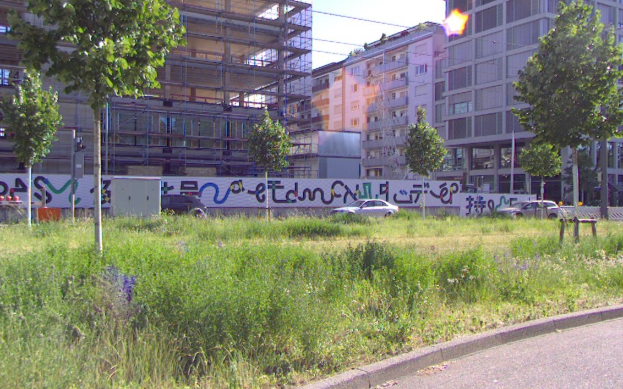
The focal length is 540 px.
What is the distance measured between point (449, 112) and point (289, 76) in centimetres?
2882

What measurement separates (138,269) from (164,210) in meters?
17.8

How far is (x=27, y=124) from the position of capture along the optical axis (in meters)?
19.0

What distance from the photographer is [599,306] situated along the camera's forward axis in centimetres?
701

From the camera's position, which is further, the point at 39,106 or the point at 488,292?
the point at 39,106

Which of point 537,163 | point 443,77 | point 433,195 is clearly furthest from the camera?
point 443,77

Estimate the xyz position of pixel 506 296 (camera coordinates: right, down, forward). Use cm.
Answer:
(252, 129, 749)

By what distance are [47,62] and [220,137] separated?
134ft

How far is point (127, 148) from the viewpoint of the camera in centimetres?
4136

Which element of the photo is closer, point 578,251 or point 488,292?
point 488,292

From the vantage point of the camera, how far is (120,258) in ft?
21.7

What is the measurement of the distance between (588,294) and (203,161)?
130ft

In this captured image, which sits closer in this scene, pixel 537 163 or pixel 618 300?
pixel 618 300

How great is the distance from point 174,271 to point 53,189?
30.6 metres

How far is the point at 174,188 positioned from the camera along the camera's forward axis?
3599 centimetres

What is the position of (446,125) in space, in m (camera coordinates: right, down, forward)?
(17.30, -8.67, 73.25)

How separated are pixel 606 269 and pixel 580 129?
386 centimetres

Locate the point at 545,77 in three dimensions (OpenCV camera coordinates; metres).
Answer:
(5.05, -2.47, 12.50)

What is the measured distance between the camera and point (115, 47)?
6311 mm

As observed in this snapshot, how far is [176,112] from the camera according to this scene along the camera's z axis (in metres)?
43.7

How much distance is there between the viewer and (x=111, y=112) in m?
40.7

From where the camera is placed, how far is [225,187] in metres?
37.6

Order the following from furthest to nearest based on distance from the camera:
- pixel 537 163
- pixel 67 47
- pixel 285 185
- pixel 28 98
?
pixel 285 185 > pixel 537 163 > pixel 28 98 > pixel 67 47
